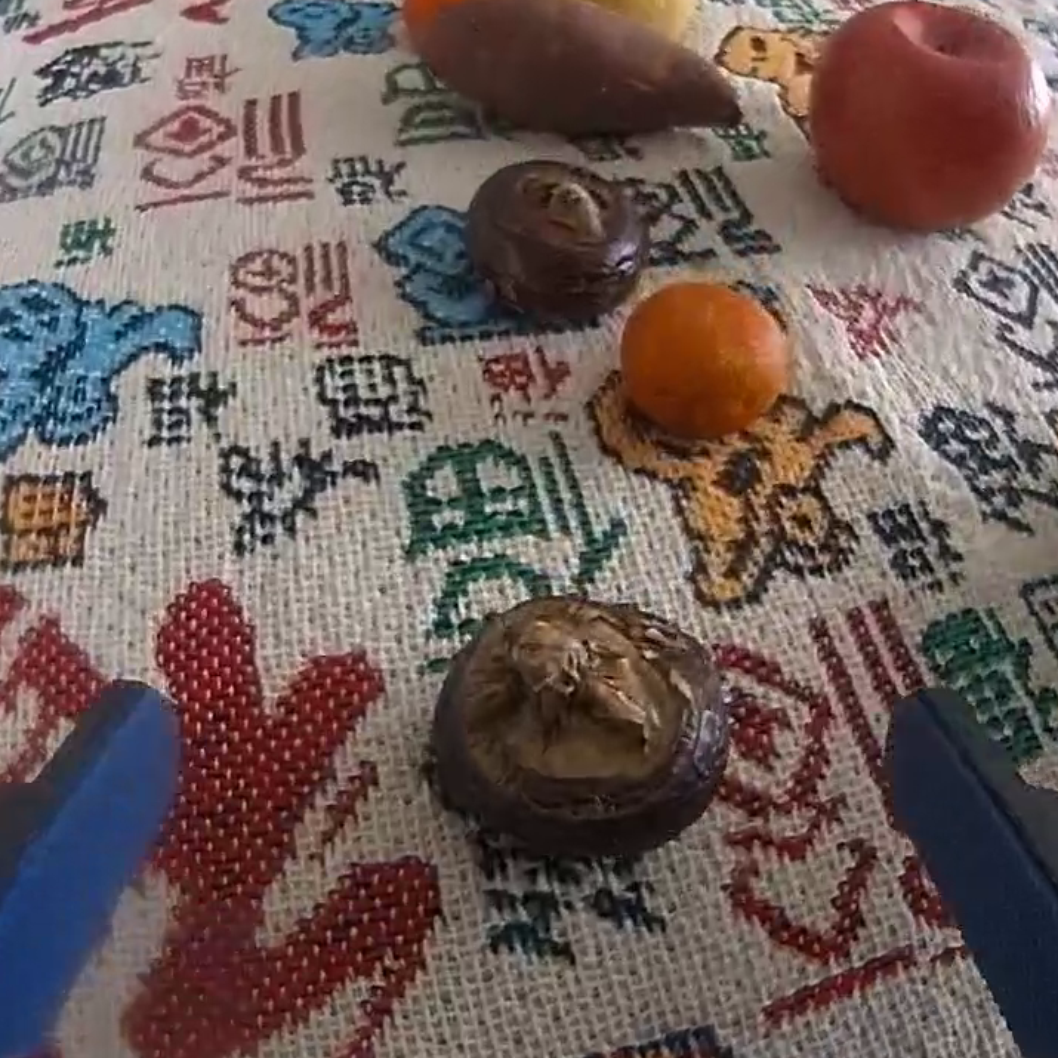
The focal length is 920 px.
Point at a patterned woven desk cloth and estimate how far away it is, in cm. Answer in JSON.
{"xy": [172, 395], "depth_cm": 18.1}
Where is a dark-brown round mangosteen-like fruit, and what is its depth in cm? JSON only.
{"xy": [583, 722], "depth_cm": 11.6}
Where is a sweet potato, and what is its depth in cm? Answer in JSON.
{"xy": [542, 61], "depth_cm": 23.3}
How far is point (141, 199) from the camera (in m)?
0.226
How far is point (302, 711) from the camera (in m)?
0.140
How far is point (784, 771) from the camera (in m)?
0.137
